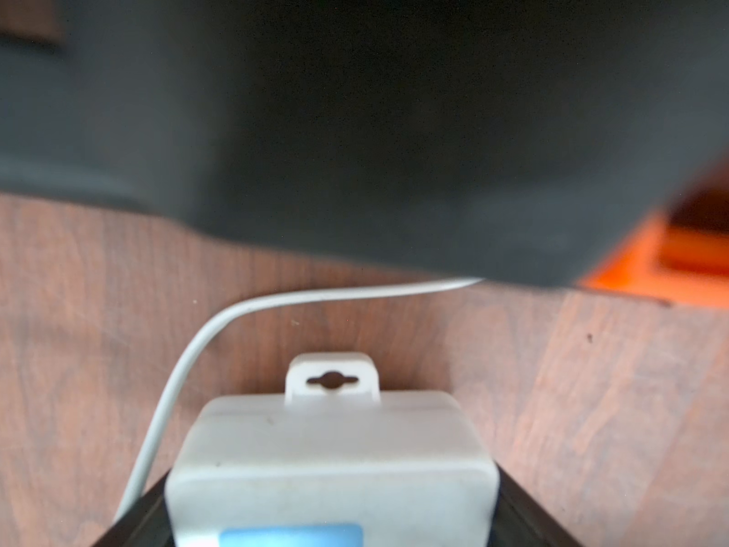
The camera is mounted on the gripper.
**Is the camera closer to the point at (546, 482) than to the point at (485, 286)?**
Nope

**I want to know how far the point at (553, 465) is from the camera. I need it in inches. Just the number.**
4.5

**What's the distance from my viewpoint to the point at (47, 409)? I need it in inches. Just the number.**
3.6

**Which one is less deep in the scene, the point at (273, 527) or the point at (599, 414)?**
point at (273, 527)

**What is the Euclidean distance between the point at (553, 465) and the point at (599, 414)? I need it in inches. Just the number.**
0.9

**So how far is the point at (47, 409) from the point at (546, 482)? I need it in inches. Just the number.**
7.0

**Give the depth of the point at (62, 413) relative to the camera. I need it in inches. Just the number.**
3.7

